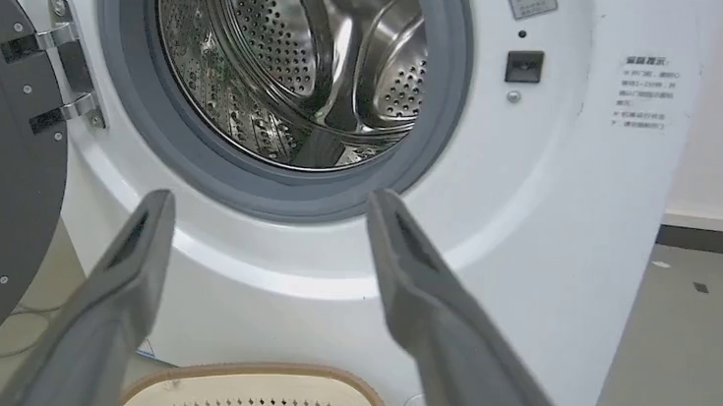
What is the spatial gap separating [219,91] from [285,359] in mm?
403

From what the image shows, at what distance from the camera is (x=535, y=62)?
1.135 feet

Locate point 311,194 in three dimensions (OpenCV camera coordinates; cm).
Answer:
(-4.9, -0.8, 46.9)

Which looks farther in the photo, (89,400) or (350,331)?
(350,331)

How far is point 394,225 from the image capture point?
4.07 inches

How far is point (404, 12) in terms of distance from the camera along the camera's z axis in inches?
27.17

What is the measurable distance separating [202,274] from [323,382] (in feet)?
0.588

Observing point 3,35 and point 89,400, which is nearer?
point 89,400

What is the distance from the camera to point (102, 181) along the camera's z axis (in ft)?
1.653

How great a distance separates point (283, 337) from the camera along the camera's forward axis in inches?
21.78

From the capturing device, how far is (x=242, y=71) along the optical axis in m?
0.740

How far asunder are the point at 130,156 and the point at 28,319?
1.716 feet

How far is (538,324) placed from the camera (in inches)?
17.60

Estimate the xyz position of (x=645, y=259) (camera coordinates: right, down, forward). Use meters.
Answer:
(0.201, 0.040, 0.389)

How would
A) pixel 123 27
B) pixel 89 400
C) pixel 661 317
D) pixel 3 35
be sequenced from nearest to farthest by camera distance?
pixel 89 400 → pixel 3 35 → pixel 123 27 → pixel 661 317

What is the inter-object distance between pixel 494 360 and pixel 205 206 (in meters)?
0.466

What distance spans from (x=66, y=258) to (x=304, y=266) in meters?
0.695

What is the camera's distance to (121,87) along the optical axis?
0.443 metres

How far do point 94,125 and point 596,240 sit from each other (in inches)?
18.72

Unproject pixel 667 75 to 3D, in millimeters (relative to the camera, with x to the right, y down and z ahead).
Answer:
(179, -76, 316)

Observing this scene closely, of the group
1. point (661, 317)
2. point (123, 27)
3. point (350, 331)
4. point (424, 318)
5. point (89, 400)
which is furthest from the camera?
point (661, 317)

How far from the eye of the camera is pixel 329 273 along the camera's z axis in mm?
500

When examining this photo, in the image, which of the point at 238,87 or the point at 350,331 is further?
the point at 238,87
